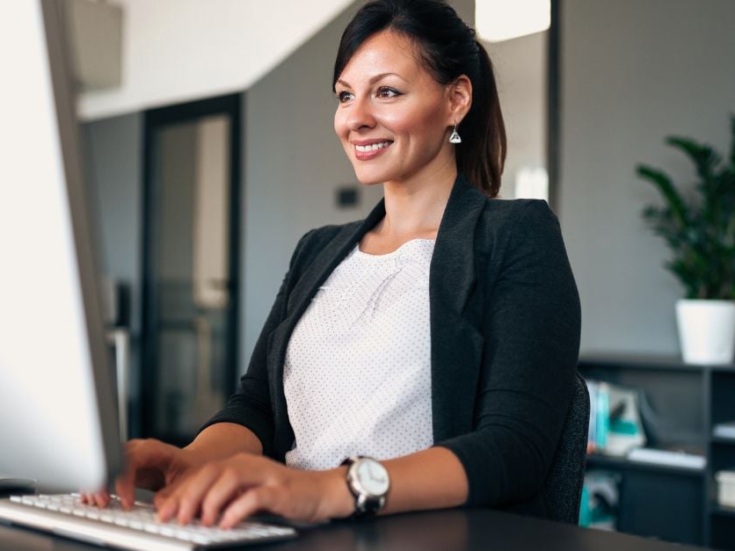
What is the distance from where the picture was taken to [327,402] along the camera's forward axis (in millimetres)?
1317

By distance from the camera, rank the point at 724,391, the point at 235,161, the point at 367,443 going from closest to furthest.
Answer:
the point at 367,443, the point at 724,391, the point at 235,161

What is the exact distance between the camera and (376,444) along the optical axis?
49.2 inches

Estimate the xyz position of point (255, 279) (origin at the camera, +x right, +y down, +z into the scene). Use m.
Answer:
(-0.68, 0.02, 5.48)

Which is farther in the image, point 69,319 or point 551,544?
point 551,544

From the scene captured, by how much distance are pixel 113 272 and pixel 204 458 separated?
5.50 metres

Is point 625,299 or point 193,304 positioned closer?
point 625,299

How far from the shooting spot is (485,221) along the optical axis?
1.32 metres

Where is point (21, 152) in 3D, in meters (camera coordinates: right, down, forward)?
(-0.20, -0.07, 0.51)

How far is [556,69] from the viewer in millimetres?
3969

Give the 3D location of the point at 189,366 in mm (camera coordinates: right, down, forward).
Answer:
(-1192, 613, 6038)

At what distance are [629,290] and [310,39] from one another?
250 cm

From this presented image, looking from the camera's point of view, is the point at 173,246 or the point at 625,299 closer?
the point at 625,299

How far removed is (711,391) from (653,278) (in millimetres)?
631

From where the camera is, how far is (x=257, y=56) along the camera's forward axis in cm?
549

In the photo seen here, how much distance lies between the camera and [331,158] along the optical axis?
198 inches

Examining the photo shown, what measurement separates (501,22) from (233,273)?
95.7 inches

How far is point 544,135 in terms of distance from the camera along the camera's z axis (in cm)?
400

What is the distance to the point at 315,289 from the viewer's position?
1.44 meters

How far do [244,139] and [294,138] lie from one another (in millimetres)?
489

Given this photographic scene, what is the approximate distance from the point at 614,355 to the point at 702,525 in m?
0.72

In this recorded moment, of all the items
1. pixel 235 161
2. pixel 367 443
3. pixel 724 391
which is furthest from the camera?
pixel 235 161

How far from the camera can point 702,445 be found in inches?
135
